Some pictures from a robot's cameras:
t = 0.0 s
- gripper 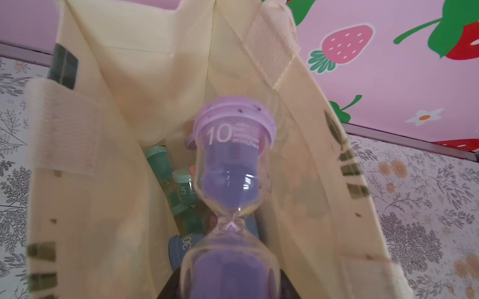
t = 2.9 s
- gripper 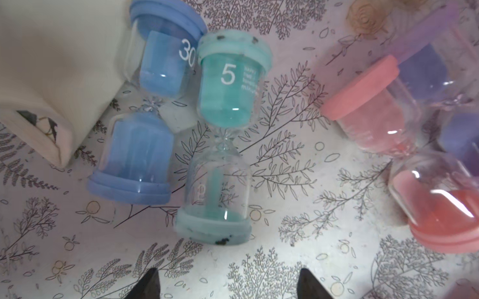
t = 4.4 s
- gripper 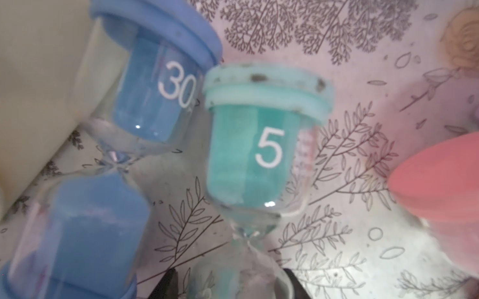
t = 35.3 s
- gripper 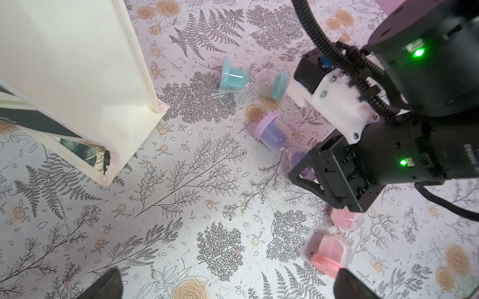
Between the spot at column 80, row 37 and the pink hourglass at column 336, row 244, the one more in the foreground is the spot at column 80, row 37.
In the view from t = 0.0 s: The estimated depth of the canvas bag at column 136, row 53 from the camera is 13.8cm.
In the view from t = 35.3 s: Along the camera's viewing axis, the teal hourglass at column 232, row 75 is 31.6cm out.
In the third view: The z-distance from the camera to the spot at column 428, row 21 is 9.8cm.
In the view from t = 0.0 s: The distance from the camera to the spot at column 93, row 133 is 11.7cm.
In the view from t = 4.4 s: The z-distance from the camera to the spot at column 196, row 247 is 9.3cm.
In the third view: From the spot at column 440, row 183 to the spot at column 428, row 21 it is 6.9cm.
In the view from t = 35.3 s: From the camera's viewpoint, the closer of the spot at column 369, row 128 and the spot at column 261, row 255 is the spot at column 369, row 128.
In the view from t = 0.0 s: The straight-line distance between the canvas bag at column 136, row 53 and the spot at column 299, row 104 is 11.4cm.
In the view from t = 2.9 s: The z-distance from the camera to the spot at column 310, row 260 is 14.4cm.
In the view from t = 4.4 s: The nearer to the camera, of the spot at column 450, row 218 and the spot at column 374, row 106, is the spot at column 450, row 218.
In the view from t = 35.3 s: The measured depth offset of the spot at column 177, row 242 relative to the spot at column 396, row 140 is 7.9cm.
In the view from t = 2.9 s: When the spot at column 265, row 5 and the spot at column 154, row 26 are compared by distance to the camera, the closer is the spot at column 154, row 26.
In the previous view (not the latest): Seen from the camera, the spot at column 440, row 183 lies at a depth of 7.3cm.
